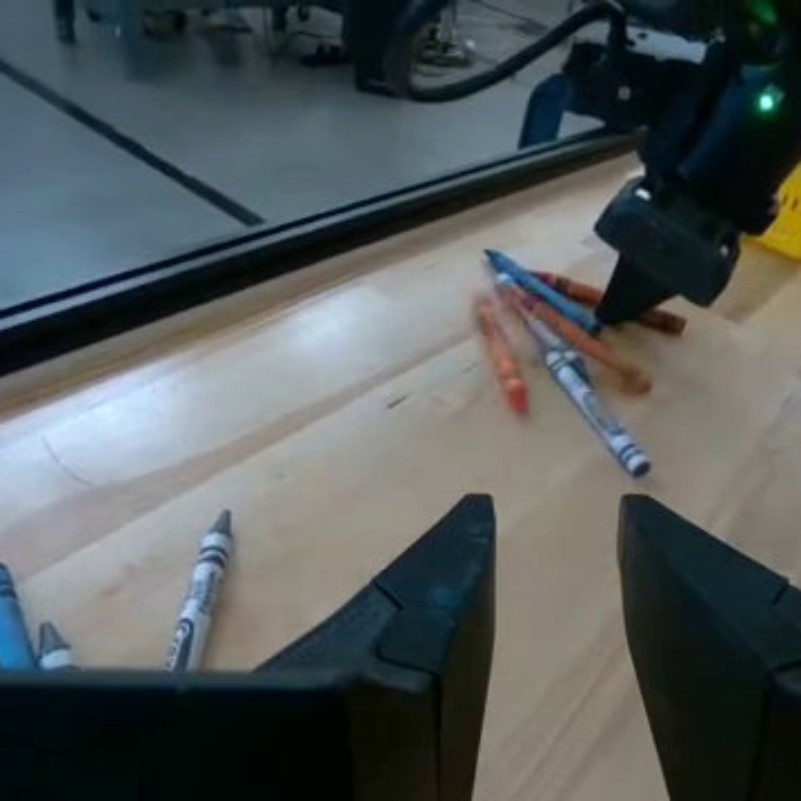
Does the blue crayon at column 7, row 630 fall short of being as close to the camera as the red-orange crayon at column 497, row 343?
No.
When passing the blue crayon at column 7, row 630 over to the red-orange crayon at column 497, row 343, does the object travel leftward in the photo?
No.
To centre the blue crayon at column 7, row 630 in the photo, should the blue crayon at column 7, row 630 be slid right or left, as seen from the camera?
Right.
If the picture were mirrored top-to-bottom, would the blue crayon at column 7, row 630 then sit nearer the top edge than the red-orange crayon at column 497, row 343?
Yes.
